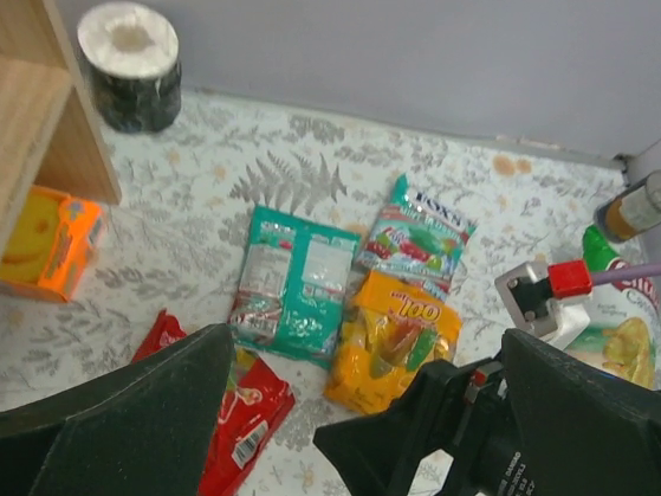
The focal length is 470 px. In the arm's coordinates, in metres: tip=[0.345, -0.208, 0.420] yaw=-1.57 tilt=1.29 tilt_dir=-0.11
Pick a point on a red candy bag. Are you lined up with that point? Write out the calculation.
Red candy bag: pixel (258, 400)
Spot straight below the gripper: (245, 426)
Error right in the image ≈ 0.010 m
Error up in the image ≈ 0.025 m
Image right, in the arm's axes = (cos(yaw), sin(yaw)) = (cos(-1.57), sin(-1.57)) = (0.001, -1.000)
Image up, in the arm's axes = (-sin(yaw), cos(yaw)) = (1.000, 0.001)
Move = error right × image right + error up × image up = 0.010 × (0.001, -1.000) + 0.025 × (1.000, 0.001) = (0.025, -0.010) m
New position = tip + move = (0.345, -0.208) + (0.025, -0.010) = (0.370, -0.218) m
Distance to move = √(0.025² + (-0.010)²) = 0.027 m
Lined up (within 0.02 m)? 0.027 ≥ 0.02, so no
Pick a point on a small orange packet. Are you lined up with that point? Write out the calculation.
Small orange packet: pixel (397, 329)
Spot straight below the gripper: (245, 426)
Error right in the image ≈ 0.159 m
Error up in the image ≈ 0.113 m
Image right, in the arm's axes = (cos(yaw), sin(yaw)) = (cos(-1.57), sin(-1.57)) = (0.001, -1.000)
Image up, in the arm's axes = (-sin(yaw), cos(yaw)) = (1.000, 0.001)
Move = error right × image right + error up × image up = 0.159 × (0.001, -1.000) + 0.113 × (1.000, 0.001) = (0.113, -0.159) m
New position = tip + move = (0.345, -0.208) + (0.113, -0.159) = (0.458, -0.367) m
Distance to move = √(0.113² + (-0.159)²) = 0.195 m
Lined up (within 0.02 m)? 0.195 ≥ 0.02, so no
